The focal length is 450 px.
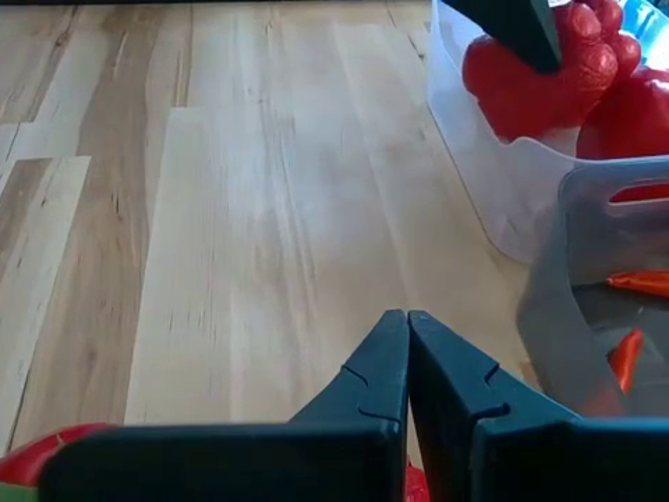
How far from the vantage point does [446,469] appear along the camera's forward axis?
0.072 metres

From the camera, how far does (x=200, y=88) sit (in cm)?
35.5

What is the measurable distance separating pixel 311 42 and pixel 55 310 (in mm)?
297

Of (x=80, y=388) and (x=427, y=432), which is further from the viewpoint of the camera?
(x=80, y=388)

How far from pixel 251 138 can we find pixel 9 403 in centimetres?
19.9

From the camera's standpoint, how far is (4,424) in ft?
0.646

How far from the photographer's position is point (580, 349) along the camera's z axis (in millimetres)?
170

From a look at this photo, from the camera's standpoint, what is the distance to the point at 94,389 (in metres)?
0.206

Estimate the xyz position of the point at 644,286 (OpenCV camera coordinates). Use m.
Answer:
(0.166, 0.019, 0.229)

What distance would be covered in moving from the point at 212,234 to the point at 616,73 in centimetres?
23.2

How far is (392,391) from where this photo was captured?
6.6 cm

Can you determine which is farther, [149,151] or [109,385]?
[149,151]

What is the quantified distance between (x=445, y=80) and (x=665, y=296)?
0.184 metres

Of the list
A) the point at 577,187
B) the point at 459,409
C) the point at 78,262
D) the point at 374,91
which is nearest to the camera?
the point at 459,409

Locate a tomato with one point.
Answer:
[13, 467]

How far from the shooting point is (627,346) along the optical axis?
0.196m

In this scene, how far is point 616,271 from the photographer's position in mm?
240

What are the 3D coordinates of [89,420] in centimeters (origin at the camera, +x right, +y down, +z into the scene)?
(-10.2, 7.1, 19.7)
